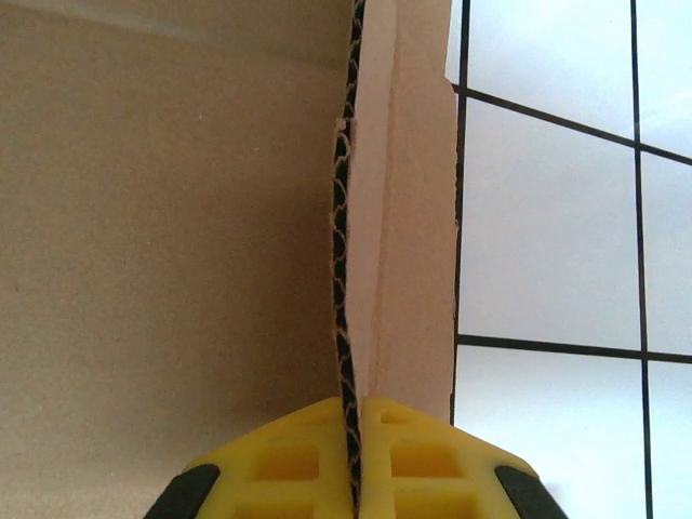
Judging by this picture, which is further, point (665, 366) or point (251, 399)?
point (665, 366)

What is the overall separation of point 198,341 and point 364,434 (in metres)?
0.073

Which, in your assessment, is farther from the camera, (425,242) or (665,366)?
(665,366)

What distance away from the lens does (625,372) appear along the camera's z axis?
0.602ft

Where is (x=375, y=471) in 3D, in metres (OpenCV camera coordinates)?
(0.004, 0.030, 0.062)

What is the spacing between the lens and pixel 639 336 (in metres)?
0.189

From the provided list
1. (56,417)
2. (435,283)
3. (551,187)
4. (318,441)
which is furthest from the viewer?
(551,187)

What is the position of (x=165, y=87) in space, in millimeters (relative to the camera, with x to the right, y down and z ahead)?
(-57, -56, 134)

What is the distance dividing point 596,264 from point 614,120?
0.073 m

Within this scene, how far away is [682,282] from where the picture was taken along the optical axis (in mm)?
203

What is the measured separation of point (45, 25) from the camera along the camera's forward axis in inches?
4.92

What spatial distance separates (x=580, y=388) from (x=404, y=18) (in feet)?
0.538

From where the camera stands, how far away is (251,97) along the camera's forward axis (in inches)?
5.64

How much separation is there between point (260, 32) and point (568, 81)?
14.0cm

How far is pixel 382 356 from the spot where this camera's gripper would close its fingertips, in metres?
0.051

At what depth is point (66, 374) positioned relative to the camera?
4.55 inches

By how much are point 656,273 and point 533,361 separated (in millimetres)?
85

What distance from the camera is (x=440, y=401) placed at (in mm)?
151

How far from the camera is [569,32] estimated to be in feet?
0.654

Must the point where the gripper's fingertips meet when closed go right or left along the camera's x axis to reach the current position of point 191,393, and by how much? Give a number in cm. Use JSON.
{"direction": "left", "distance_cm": 4.7}

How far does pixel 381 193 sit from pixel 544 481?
126 millimetres

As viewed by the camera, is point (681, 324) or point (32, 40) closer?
point (32, 40)

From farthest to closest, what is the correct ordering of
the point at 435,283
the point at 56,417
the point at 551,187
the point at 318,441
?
the point at 551,187, the point at 435,283, the point at 56,417, the point at 318,441

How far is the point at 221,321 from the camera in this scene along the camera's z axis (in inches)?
5.15

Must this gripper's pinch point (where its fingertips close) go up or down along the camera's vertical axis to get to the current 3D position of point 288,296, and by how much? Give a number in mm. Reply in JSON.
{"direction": "up", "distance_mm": 24}

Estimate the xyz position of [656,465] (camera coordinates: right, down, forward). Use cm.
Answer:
(13.4, 8.7, 18.2)

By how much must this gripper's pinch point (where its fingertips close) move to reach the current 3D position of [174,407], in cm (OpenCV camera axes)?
(-5.2, 0.7, 3.0)
